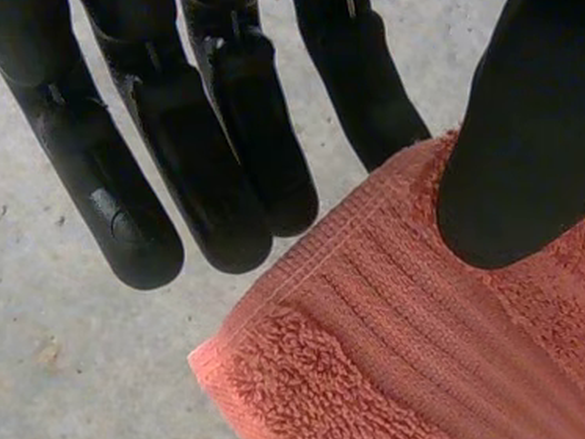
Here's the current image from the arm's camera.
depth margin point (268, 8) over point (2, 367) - 5.8 in
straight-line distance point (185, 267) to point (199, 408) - 5.9 in
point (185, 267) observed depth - 26.2 in
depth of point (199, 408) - 24.6 in
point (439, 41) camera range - 30.7 in
